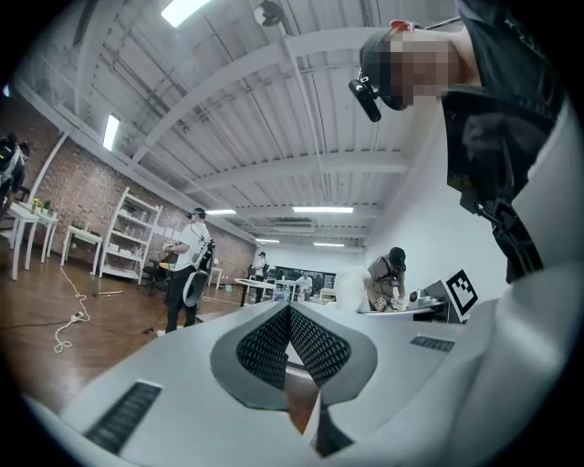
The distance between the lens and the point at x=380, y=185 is 98.3 in.
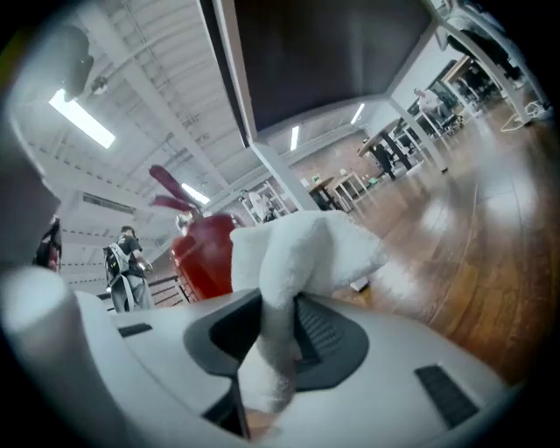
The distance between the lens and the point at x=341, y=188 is 178.0 in.
